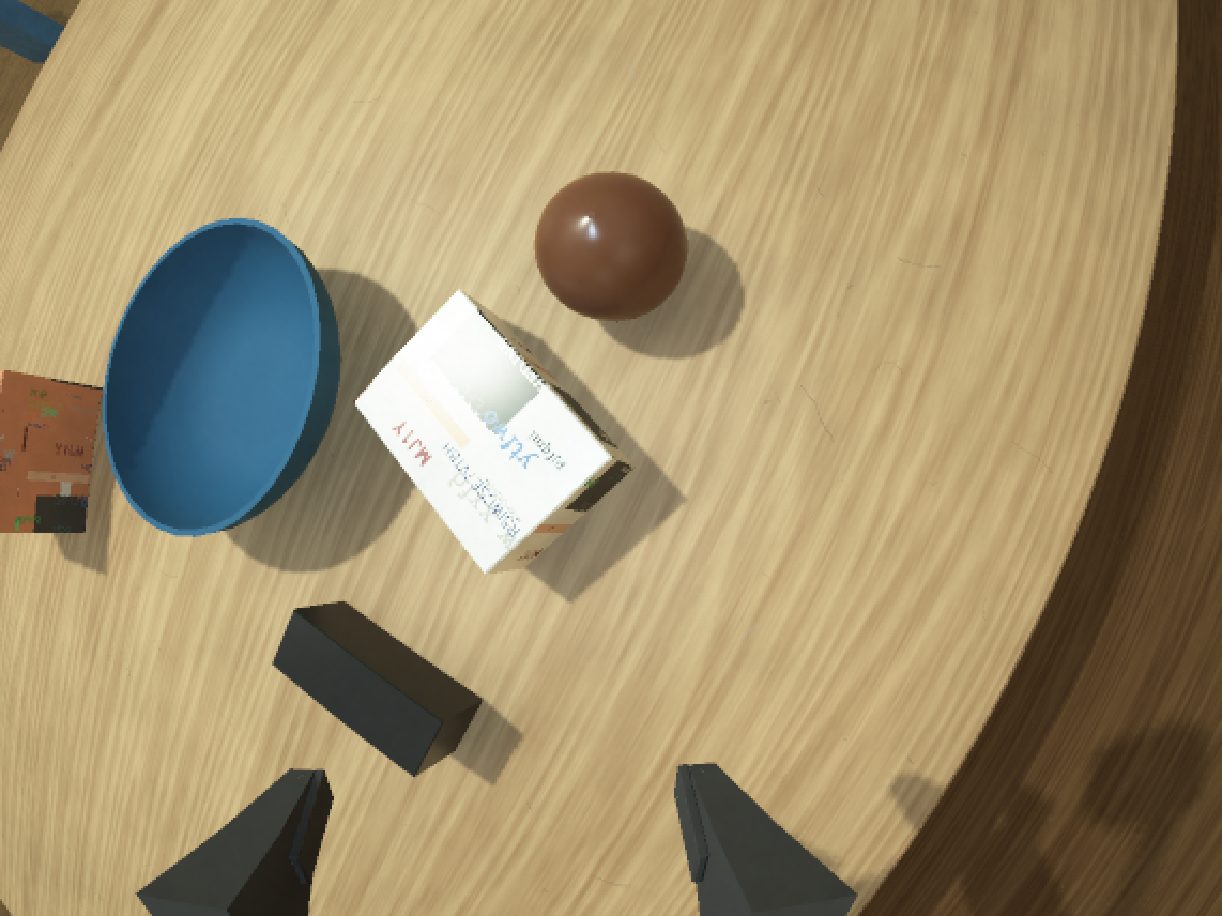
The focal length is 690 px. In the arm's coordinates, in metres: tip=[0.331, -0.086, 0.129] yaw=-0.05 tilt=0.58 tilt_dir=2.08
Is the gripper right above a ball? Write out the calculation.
Ball: pixel (611, 247)
Going straight down, the gripper lands at: (634, 660)
Error right in the image ≈ 0.009 m, ignoring height (the point only appears left of the landing spot because of the viewpoint)
Error up in the image ≈ 0.144 m
Image right, in the arm's axes = (cos(yaw), sin(yaw)) = (cos(-0.05), sin(-0.05)) = (0.999, -0.050)
Image up, in the arm's axes = (-sin(yaw), cos(yaw)) = (0.050, 0.999)
Move = error right × image right + error up × image up = 0.009 × (0.999, -0.050) + 0.144 × (0.050, 0.999) = (0.016, 0.143) m
Goal = tip + move = (0.331, -0.086) + (0.016, 0.143) = (0.347, 0.057) m
Length of the move = √(0.016² + 0.143²) = 0.144 m
Lined up (within 0.02 m)? 0.144 ≥ 0.02, so no
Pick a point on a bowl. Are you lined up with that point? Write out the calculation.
Bowl: pixel (221, 379)
Going straight down, the gripper lands at: (634, 660)
Error right in the image ≈ -0.211 m
Error up in the image ≈ 0.137 m
Image right, in the arm's axes = (cos(yaw), sin(yaw)) = (cos(-0.05), sin(-0.05)) = (0.999, -0.050)
Image up, in the arm's axes = (-sin(yaw), cos(yaw)) = (0.050, 0.999)
Move = error right × image right + error up × image up = -0.211 × (0.999, -0.050) + 0.137 × (0.050, 0.999) = (-0.204, 0.147) m
Goal = tip + move = (0.331, -0.086) + (-0.204, 0.147) = (0.127, 0.061) m
Length of the move = √((-0.204)² + 0.147²) = 0.251 m
Lined up (within 0.02 m)? 0.251 ≥ 0.02, so no
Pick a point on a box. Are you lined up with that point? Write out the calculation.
Box: pixel (491, 435)
Going straight down, the gripper lands at: (634, 660)
Error right in the image ≈ -0.040 m
Error up in the image ≈ 0.086 m
Image right, in the arm's axes = (cos(yaw), sin(yaw)) = (cos(-0.05), sin(-0.05)) = (0.999, -0.050)
Image up, in the arm's axes = (-sin(yaw), cos(yaw)) = (0.050, 0.999)
Move = error right × image right + error up × image up = -0.040 × (0.999, -0.050) + 0.086 × (0.050, 0.999) = (-0.036, 0.088) m
Goal = tip + move = (0.331, -0.086) + (-0.036, 0.088) = (0.295, 0.002) m
Length of the move = √((-0.036)² + 0.088²) = 0.095 m
Lined up (within 0.02 m)? 0.095 ≥ 0.02, so no
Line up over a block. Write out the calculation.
Block: pixel (375, 685)
Going straight down, the gripper lands at: (634, 660)
Error right in the image ≈ -0.094 m
Error up in the image ≈ -0.007 m
Image right, in the arm's axes = (cos(yaw), sin(yaw)) = (cos(-0.05), sin(-0.05)) = (0.999, -0.050)
Image up, in the arm's axes = (-sin(yaw), cos(yaw)) = (0.050, 0.999)
Move = error right × image right + error up × image up = -0.094 × (0.999, -0.050) + (-0.007) × (0.050, 0.999) = (-0.094, -0.002) m
Goal = tip + move = (0.331, -0.086) + (-0.094, -0.002) = (0.237, -0.088) m
Length of the move = √((-0.094)² + (-0.002)²) = 0.094 m
Lined up already (within 0.02 m)? 0.094 ≥ 0.02, so no
